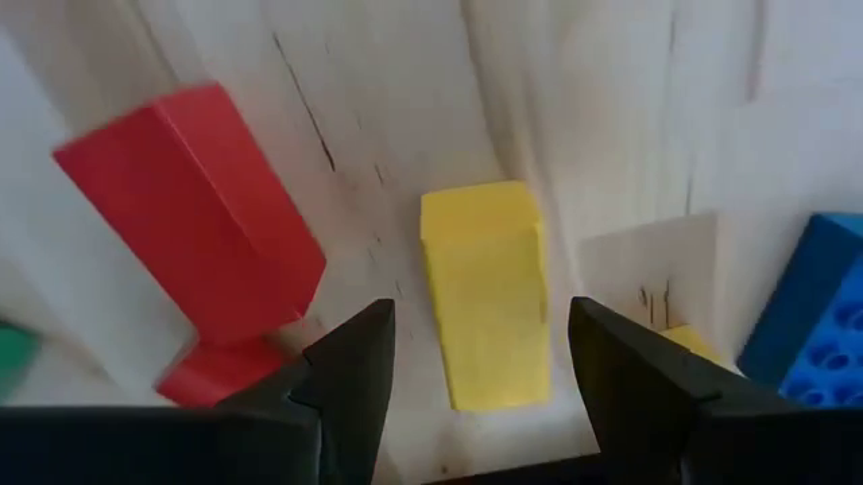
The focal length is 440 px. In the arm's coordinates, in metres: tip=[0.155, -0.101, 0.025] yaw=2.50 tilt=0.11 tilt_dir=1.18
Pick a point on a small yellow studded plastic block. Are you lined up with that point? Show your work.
Small yellow studded plastic block: pixel (487, 291)
Where the gripper would land: (477, 310)
Error right in the image ≈ 0.002 m
Error up in the image ≈ 0.007 m
Image right, in the arm's axes = (cos(yaw), sin(yaw)) = (cos(2.50), sin(2.50)) = (-0.801, 0.598)
Image up, in the arm's axes = (-sin(yaw), cos(yaw)) = (-0.598, -0.801)
Move = error right × image right + error up × image up = 0.002 × (-0.801, 0.598) + 0.007 × (-0.598, -0.801) = (-0.006, -0.004) m
Goal = tip + move = (0.155, -0.101) + (-0.006, -0.004) = (0.149, -0.105) m
Length of the move = √((-0.006)² + (-0.004)²) = 0.007 m
Lined up (within 0.02 m)? 0.007 < 0.02, so yes
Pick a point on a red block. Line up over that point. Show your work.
Red block: pixel (196, 209)
Where the gripper would land: (477, 310)
Error right in the image ≈ -0.065 m
Error up in the image ≈ 0.029 m
Image right, in the arm's axes = (cos(yaw), sin(yaw)) = (cos(2.50), sin(2.50)) = (-0.801, 0.598)
Image up, in the arm's axes = (-sin(yaw), cos(yaw)) = (-0.598, -0.801)
Move = error right × image right + error up × image up = -0.065 × (-0.801, 0.598) + 0.029 × (-0.598, -0.801) = (0.035, -0.062) m
Goal = tip + move = (0.155, -0.101) + (0.035, -0.062) = (0.190, -0.163) m
Length of the move = √(0.035² + (-0.062)²) = 0.071 m
Lined up before the move (within 0.02 m)? 0.071 ≥ 0.02, so no
